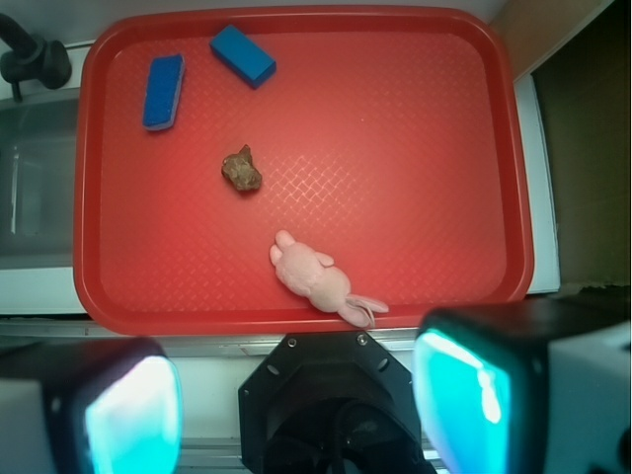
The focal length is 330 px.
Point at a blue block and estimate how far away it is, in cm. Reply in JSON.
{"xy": [244, 55], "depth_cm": 29.9}
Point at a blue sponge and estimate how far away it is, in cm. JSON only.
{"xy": [164, 90], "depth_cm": 29.3}
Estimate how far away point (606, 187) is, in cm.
24.7
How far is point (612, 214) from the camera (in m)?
0.24
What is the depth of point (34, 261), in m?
0.29
